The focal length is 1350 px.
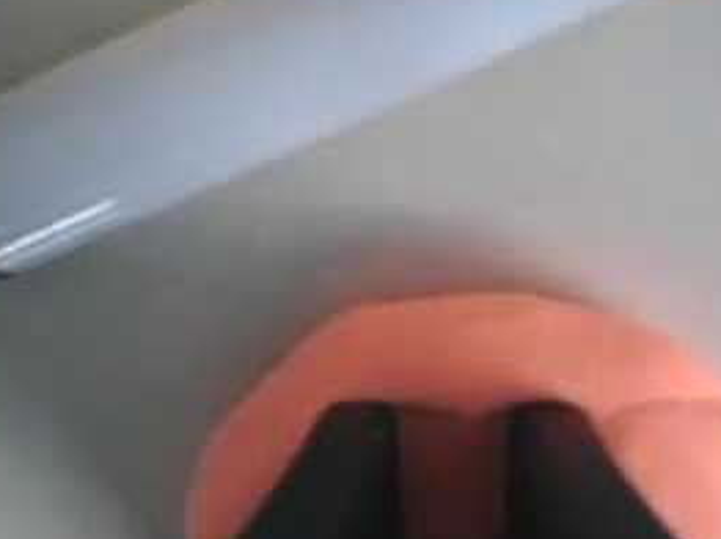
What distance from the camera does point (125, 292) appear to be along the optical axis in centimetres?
13.4

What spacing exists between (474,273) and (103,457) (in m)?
0.042

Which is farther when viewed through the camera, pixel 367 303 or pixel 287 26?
pixel 367 303

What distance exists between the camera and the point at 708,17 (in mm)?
117

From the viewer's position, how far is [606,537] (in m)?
0.094

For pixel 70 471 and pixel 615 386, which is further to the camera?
pixel 70 471

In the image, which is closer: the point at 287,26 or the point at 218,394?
the point at 287,26

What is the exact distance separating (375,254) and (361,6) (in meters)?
0.029

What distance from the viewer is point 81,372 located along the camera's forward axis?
0.451 feet

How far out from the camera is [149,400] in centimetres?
13.8

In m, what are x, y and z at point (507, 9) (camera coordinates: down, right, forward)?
(-0.021, 0.012, 0.107)

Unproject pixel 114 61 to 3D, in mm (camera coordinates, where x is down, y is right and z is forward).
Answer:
(-18, -21, 115)

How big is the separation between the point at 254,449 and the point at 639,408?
0.034 metres

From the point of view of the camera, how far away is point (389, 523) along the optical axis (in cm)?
10.8

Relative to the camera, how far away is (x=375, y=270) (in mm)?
130

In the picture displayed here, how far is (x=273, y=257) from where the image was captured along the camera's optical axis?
13.1 centimetres

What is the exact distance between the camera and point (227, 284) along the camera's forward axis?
0.434 ft

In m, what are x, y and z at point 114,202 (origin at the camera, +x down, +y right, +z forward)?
(-0.006, -0.021, 0.117)

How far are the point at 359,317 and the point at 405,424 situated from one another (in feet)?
0.038
